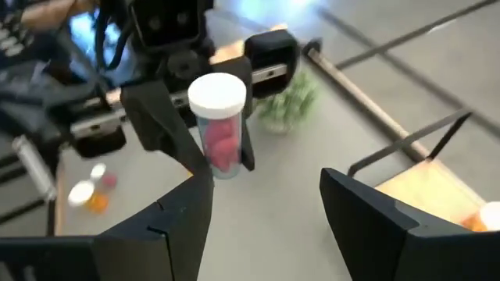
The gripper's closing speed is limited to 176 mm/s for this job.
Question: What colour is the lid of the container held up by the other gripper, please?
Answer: White

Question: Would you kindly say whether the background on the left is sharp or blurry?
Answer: It is blurry

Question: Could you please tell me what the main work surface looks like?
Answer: A plain grey tabletop

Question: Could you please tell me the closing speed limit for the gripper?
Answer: The gripper's closing speed is limited to 176 mm/s.

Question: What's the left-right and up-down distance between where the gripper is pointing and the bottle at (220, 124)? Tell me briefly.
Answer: 0.022 m to the left and 0.022 m up, roughly.

